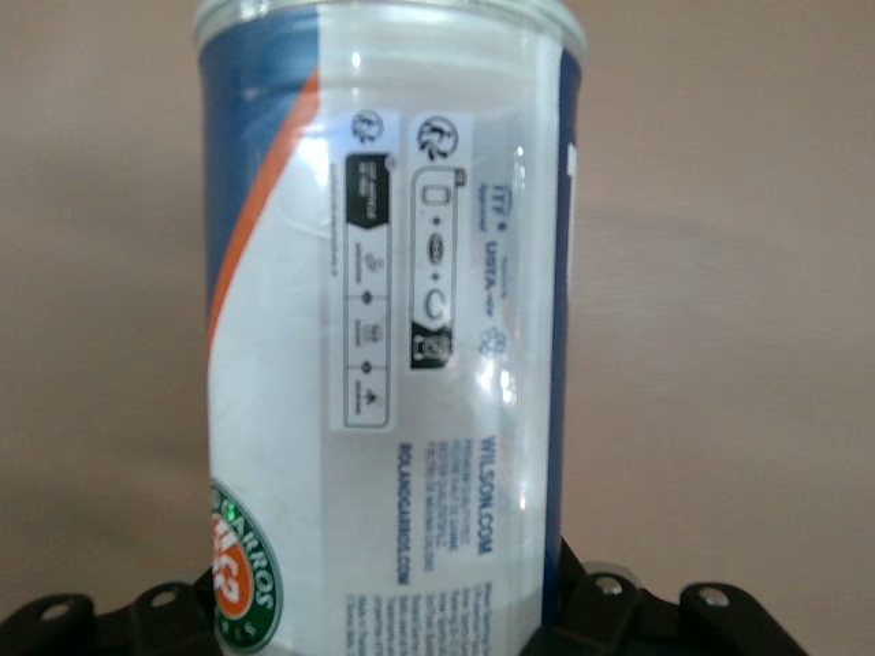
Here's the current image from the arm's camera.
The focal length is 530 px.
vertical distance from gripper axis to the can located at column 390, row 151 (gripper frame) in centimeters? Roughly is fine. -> 10cm up
